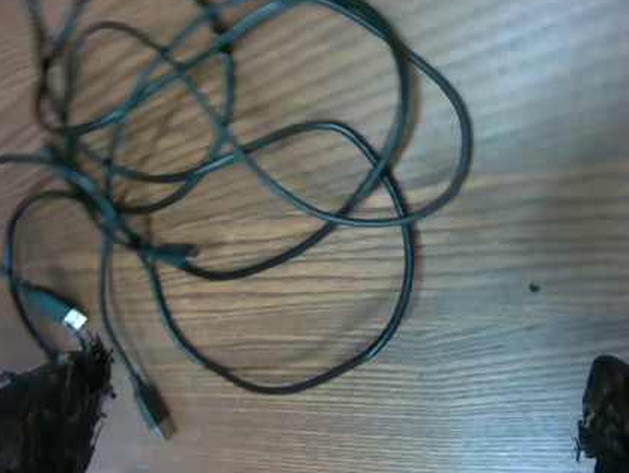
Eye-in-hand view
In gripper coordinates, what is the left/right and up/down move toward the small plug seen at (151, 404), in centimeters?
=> 13.5 to the left, 19.1 down
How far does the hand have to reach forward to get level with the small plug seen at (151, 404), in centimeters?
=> 16.8
